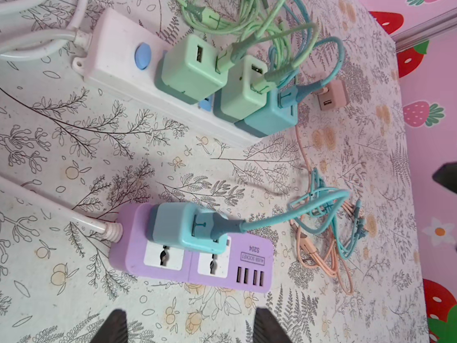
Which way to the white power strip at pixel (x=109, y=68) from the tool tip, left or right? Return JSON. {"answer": "left"}
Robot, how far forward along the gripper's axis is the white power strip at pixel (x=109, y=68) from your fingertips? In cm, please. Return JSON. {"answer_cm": 14.5}
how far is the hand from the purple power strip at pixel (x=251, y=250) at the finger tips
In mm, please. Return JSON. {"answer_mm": 170}
